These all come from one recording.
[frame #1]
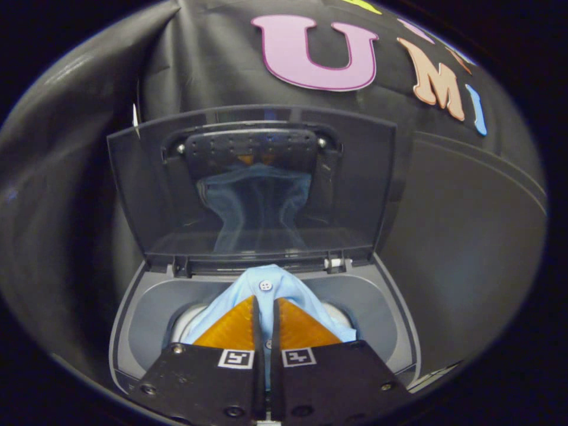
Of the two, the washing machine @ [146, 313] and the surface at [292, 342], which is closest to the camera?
the surface at [292, 342]
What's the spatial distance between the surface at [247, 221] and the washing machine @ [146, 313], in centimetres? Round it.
20 cm
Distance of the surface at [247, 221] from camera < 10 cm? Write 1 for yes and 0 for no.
0
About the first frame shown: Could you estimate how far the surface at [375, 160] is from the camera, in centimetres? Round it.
21 cm
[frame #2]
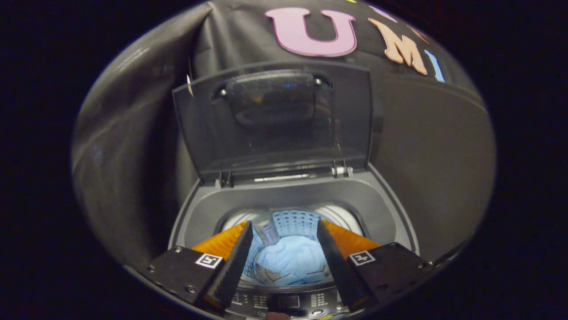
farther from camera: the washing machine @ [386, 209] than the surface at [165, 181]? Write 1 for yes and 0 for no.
0
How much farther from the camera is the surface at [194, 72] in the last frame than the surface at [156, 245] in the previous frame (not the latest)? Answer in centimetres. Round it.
6 cm
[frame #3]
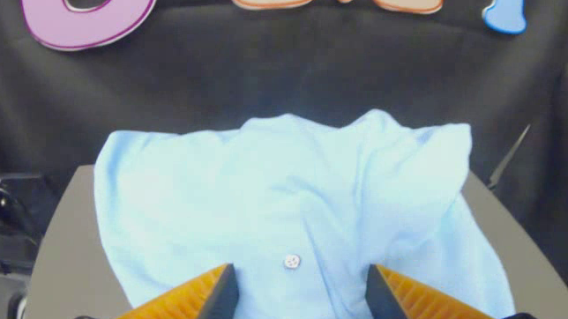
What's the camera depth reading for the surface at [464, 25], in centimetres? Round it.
40 cm
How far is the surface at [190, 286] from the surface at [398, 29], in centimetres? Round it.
47 cm
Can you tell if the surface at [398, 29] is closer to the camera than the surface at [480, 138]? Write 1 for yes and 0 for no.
1
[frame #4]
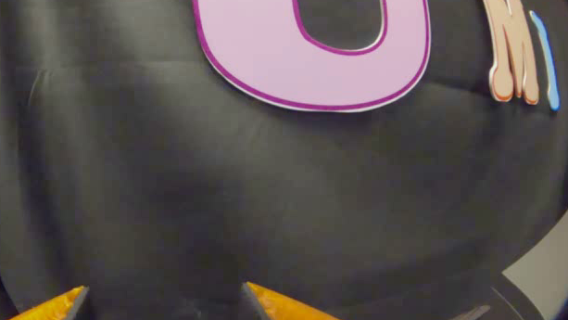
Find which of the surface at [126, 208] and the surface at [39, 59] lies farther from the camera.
the surface at [126, 208]
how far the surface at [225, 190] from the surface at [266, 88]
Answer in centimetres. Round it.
13 cm
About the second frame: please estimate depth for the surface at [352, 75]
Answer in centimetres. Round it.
18 cm
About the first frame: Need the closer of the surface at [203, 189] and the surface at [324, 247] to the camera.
the surface at [203, 189]
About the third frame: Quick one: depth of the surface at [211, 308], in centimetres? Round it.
10 cm
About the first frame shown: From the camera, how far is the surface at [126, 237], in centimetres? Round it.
29 cm
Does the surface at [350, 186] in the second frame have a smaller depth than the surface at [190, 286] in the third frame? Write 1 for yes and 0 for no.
0
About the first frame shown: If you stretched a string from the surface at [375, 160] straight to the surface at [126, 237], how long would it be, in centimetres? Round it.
45 cm
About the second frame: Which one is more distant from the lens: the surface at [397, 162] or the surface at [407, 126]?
the surface at [397, 162]
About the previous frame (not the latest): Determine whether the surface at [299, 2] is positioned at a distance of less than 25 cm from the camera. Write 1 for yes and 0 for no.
0
